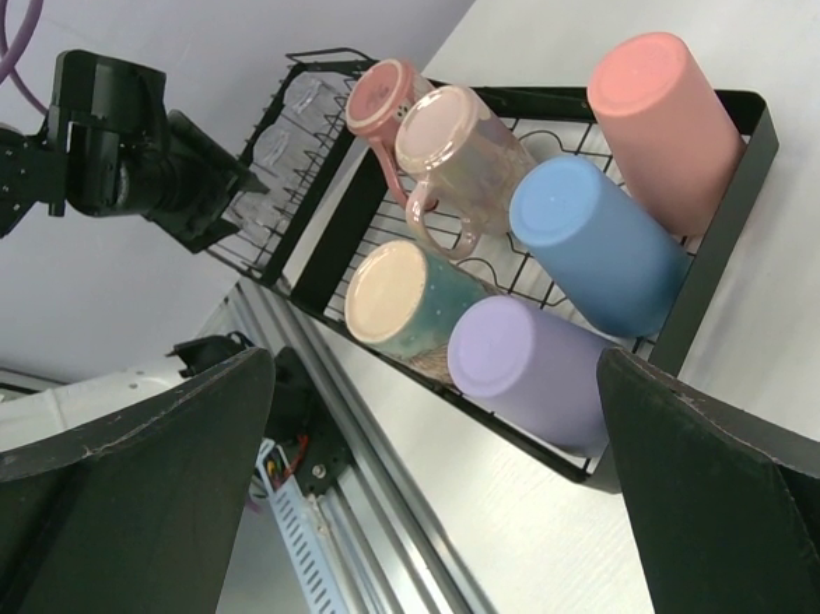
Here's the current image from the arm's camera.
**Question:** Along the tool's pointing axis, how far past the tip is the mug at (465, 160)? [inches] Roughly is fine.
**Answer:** Only counting the approach direction, the mug at (465, 160) is forward of the fingertip plane by 11 in.

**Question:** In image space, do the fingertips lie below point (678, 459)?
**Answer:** No.

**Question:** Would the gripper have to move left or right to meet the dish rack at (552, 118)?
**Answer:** In this image, the dish rack at (552, 118) sits on the gripper's right.

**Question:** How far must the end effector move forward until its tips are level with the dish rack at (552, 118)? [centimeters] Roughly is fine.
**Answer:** The fingertips would draw level with the dish rack at (552, 118) after a forward move of 38 cm.

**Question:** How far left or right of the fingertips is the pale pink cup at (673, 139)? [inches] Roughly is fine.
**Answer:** To be in line with the pale pink cup at (673, 139), the fingertips should slide 5 in right.

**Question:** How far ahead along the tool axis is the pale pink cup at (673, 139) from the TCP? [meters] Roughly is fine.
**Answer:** The approach-axis offset between the TCP and the pale pink cup at (673, 139) is 0.19 m.

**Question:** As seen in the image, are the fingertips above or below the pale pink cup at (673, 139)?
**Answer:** The fingertips appear below the pale pink cup at (673, 139) in the image.

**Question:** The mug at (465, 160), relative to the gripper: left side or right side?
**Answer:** Relative to the end effector, the mug at (465, 160) falls on the right.

